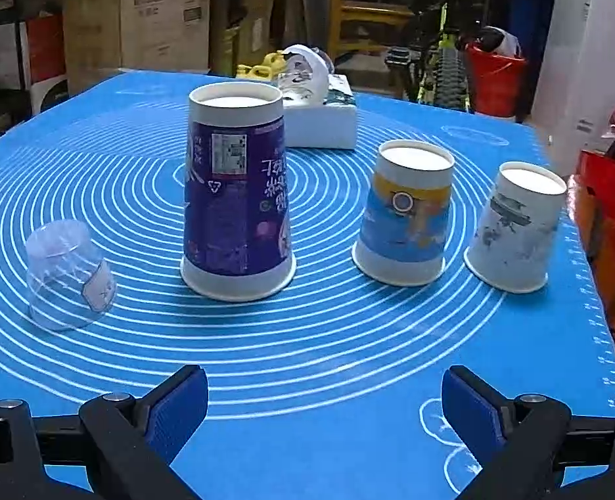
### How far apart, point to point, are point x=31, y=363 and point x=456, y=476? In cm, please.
24.1

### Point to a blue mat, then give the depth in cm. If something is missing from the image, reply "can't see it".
x=334, y=325, 29.7 cm

